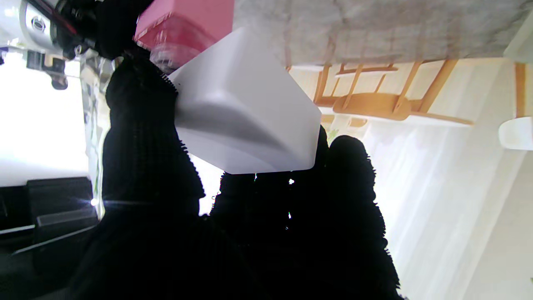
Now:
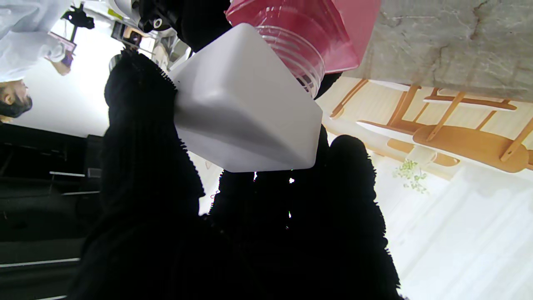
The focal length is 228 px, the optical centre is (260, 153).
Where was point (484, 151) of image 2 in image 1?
[382, 108]
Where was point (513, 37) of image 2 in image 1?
[369, 17]
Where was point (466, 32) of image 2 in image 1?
[338, 19]
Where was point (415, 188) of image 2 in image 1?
hidden
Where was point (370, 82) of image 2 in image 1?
[293, 68]
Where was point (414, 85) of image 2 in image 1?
[326, 65]
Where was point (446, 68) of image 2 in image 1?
[341, 47]
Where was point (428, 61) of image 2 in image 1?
[325, 45]
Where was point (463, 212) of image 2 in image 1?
[376, 160]
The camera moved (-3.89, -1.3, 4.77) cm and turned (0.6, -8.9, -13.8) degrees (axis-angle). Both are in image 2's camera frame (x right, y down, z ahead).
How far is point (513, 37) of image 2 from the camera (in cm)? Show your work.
In image 1: (369, 17)
Lens distortion: too large to triangulate
Depth ≈ 25.0 cm
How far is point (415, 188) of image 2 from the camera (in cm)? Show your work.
In image 1: hidden, so can't triangulate
Depth ≈ 41.7 cm
